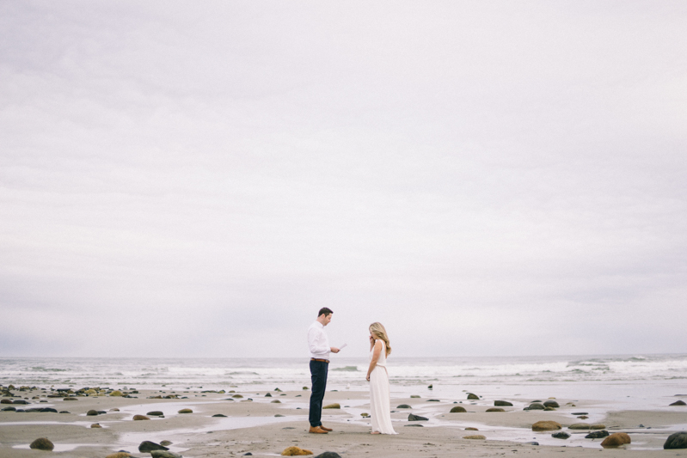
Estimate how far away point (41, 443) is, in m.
7.10
